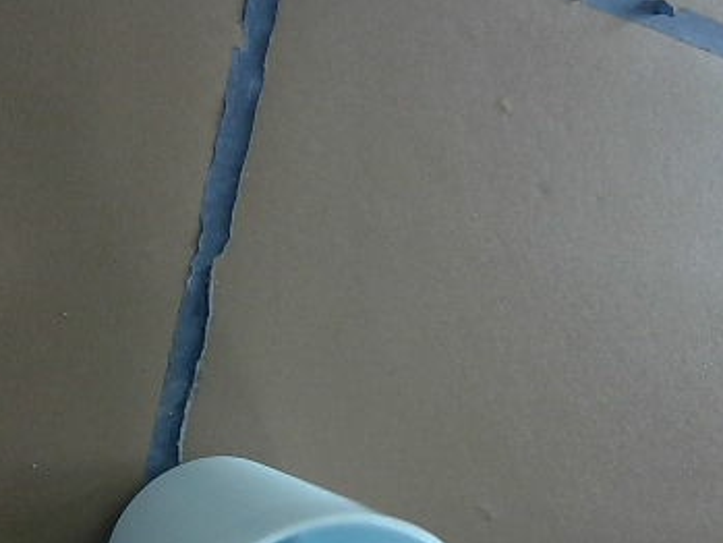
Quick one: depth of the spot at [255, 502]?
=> 0.20 m
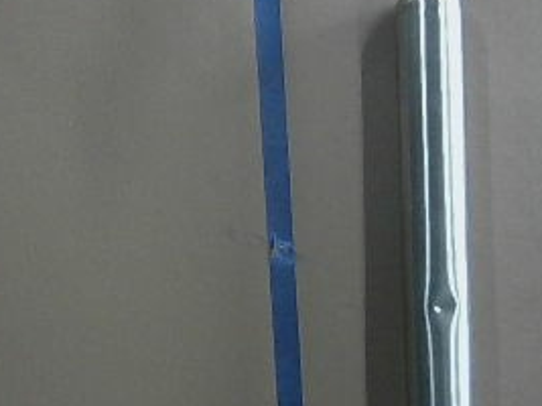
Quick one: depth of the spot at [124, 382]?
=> 0.36 m
